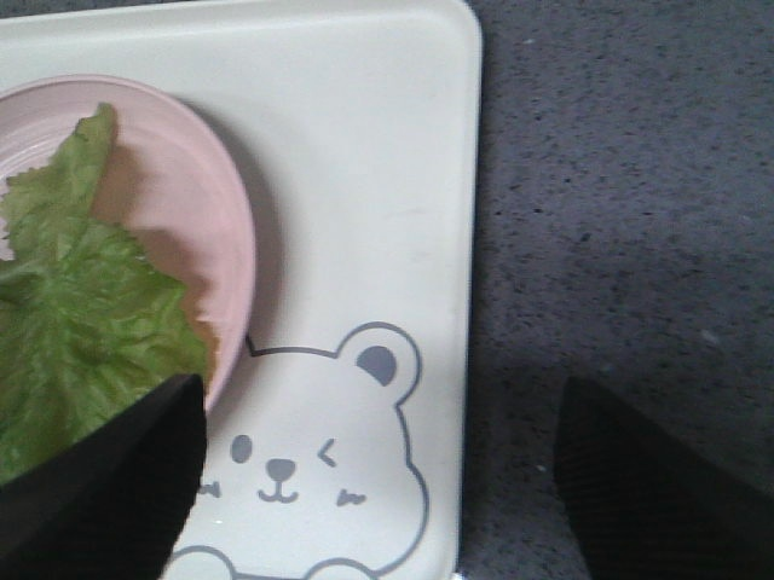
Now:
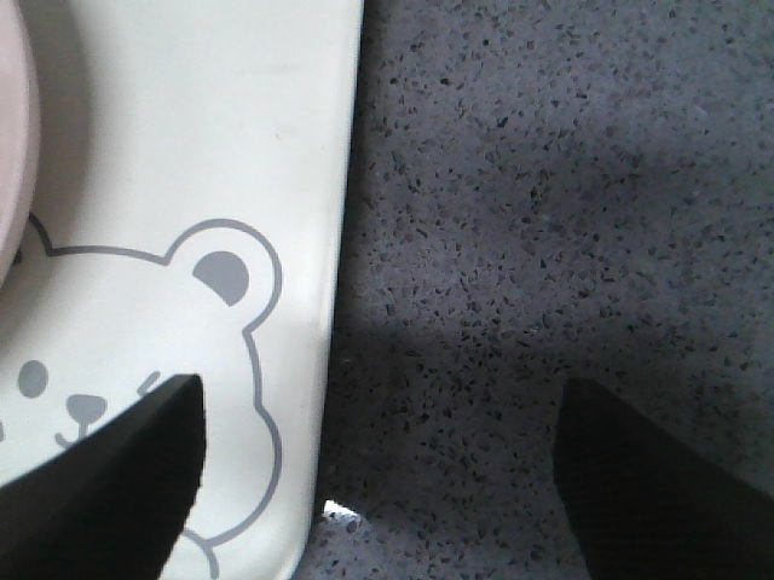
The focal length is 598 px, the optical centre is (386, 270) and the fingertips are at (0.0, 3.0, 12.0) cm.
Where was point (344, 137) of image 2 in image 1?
[466, 257]
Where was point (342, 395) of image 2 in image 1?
[472, 454]
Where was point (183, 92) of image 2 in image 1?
[344, 233]
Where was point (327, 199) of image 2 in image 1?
[454, 303]
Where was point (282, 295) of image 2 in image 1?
[423, 376]
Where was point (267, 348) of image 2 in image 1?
[413, 418]
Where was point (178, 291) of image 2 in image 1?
[345, 378]
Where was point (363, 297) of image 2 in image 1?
[484, 376]
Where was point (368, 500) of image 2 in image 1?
[499, 539]
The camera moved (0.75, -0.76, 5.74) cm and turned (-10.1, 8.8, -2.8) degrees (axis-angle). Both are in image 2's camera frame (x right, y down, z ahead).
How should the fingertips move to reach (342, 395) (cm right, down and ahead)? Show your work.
Same point in image 1: (472, 454)
Lens distortion: small
Without the rotation = (472, 454) rotated by (10.1, -8.8, 2.8) degrees = (372, 344)
Shift in y = 344 - 395 = -51 px
Pixels from centre = 344 - 270 = 74 px
Depth = (focal length * move down - pixels from centre * move ahead) / shift = (598 * (-0.76) - 74 * 5.74) / (-51) = (-454.48 - 424.76) / (-51) = -879.24 / (-51) = 17.2 cm
Right of the camera = (x - centre x) * depth / focal length = (342 - 386) * 17.2 / 598 = -1.3 cm
Down from the camera = (y - centre y) * depth / focal length = (395 - 270) * 17.2 / 598 = 3.6 cm
Offset = (right, down, depth) - fingertips = (-1.3, 3.6, 17.2) - (0.0, 3.0, 12.0) = (-1.3, 0.6, 5.2) cm
Would the fingertips close on that exact spot? no
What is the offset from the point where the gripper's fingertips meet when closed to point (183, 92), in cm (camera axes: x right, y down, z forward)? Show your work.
Same point in image 1: (344, 233)
Lens distortion: small
Without the rotation = (344, 233) rotated by (10.1, -8.8, 2.8) degrees = (252, 118)
Shift in x = 252 - 183 = 69 px
Pixels from centre = 252 - 386 = -134 px
Depth = (focal length * move right - pixels from centre * move ahead) / shift = (598 * 0.75 - (-134) * 5.74) / 69 = (448.5 - (-769.16)) / 69 = 1217.66 / 69 = 17.6 cm
Right of the camera = (x - centre x) * depth / focal length = (183 - 386) * 17.6 / 598 = -6.0 cm
Down from the camera = (y - centre y) * depth / focal length = (92 - 270) * 17.6 / 598 = -5.2 cm
Offset = (right, down, depth) - fingertips = (-6.0, -5.2, 17.6) - (0.0, 3.0, 12.0) = (-6.0, -8.2, 5.6) cm
Would the fingertips close on that exact spot? no
